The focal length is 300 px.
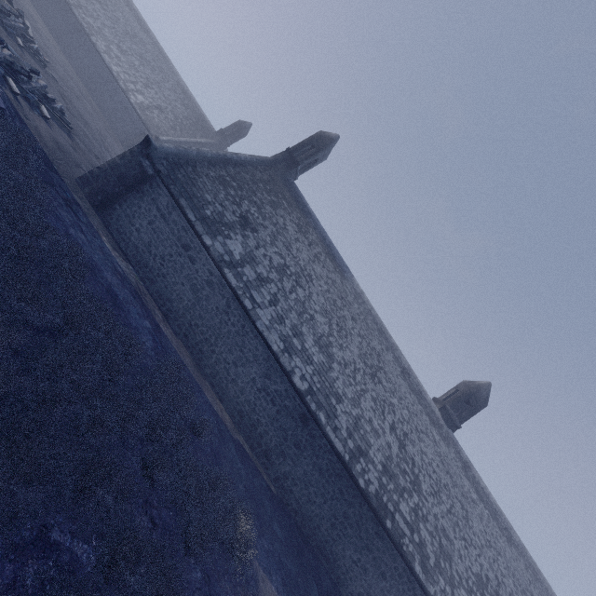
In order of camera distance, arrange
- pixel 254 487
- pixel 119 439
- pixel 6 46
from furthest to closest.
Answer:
pixel 6 46 > pixel 254 487 > pixel 119 439

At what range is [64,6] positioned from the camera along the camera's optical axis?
91.5 feet

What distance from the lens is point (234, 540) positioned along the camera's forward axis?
266 inches

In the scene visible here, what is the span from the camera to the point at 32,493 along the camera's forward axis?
3.45 meters

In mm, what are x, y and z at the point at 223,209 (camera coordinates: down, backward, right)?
(-3945, -13359, -3361)

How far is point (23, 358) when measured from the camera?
4.58 meters

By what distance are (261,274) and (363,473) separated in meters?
9.42

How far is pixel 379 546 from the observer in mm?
12016

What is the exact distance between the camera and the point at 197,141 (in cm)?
3159

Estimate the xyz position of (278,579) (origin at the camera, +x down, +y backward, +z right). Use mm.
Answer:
(7544, -7980, -511)

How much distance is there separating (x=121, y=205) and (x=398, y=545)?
17.4 m

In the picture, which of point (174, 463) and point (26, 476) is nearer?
point (26, 476)

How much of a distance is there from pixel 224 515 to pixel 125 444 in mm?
2727

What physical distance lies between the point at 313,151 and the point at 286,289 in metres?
9.77

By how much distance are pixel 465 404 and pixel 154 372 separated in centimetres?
2009

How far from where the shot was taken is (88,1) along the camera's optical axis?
2964 cm

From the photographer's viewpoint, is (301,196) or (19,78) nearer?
(19,78)

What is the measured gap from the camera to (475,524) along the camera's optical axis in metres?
16.6

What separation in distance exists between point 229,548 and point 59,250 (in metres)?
7.73

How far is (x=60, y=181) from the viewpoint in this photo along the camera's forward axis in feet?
33.3

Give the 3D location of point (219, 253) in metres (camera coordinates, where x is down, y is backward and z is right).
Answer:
(-1.80, -12.09, -3.19)

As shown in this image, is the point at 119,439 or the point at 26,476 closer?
the point at 26,476

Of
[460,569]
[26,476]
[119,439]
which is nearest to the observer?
[26,476]
